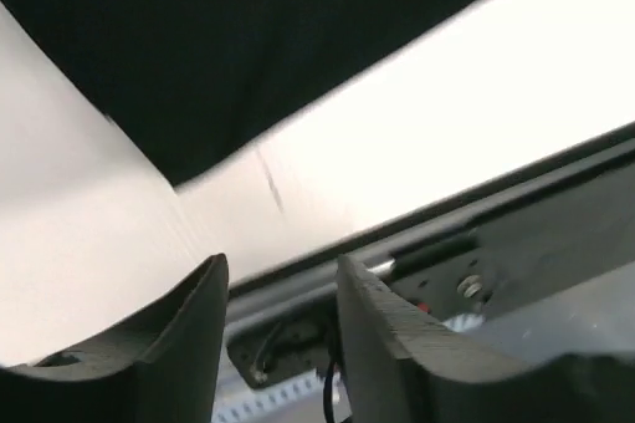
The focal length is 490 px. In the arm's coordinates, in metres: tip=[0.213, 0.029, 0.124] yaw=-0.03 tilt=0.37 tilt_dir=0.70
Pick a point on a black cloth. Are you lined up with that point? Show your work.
Black cloth: at (201, 21)
Spot straight below the gripper: (217, 106)
Offset right in the image ≈ -0.003 m
Offset up in the image ≈ 0.041 m
Image right, in the arm's axes = (cos(yaw), sin(yaw)) = (cos(-0.03), sin(-0.03)) = (1.000, -0.030)
Image up, in the arm's axes = (-sin(yaw), cos(yaw)) = (0.030, 1.000)
Move = offset right * image right + offset up * image up = -0.003 * (1.000, -0.030) + 0.041 * (0.030, 1.000) = (-0.002, 0.041) m
New position = tip + move = (0.213, 0.029) + (-0.002, 0.041) = (0.211, 0.070) m
Distance to move = sqrt((-0.002)^2 + 0.041^2) = 0.041 m
Lined up (within 0.02 m)? 0.041 >= 0.02, so no
